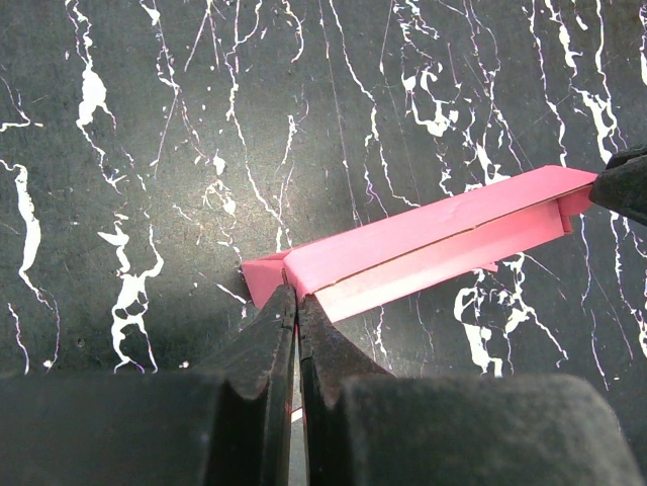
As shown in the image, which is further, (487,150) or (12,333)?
(487,150)

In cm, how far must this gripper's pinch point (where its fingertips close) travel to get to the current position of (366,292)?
2.8

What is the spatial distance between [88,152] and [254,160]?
0.080 m

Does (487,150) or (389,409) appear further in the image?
(487,150)

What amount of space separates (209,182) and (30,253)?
89mm

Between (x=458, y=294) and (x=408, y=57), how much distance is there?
0.144 m

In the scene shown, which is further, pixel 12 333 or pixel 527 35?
pixel 527 35

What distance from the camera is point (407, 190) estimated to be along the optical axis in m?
0.256

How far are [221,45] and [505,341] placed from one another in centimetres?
23.6

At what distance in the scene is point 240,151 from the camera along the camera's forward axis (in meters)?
0.227

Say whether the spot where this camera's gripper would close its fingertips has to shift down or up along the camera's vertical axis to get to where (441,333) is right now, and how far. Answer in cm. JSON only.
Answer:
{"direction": "down", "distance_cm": 3.3}

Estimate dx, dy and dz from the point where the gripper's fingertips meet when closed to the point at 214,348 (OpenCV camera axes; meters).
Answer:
(-0.045, 0.034, 0.067)

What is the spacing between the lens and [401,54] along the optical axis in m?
0.262

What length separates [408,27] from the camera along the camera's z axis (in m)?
0.265

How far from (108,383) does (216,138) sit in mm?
205

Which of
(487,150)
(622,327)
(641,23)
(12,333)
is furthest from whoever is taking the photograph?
(641,23)

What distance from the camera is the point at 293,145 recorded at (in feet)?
0.775

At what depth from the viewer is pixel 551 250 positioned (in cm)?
28.6

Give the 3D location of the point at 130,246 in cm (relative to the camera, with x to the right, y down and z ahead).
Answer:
(-9.3, 0.2, 20.7)

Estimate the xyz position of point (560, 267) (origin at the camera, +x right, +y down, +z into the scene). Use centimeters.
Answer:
(15.3, 1.6, 28.8)

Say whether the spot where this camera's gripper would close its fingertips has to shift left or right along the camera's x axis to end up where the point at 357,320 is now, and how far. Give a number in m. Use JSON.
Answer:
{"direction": "right", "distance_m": 0.028}

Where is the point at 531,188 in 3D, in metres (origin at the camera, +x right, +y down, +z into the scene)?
(0.080, -0.021, 0.172)

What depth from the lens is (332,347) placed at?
0.093 meters

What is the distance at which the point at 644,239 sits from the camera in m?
0.313

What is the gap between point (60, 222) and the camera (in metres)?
0.197

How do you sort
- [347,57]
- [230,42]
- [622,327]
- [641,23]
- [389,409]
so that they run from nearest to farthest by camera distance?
[389,409] < [230,42] < [347,57] < [622,327] < [641,23]
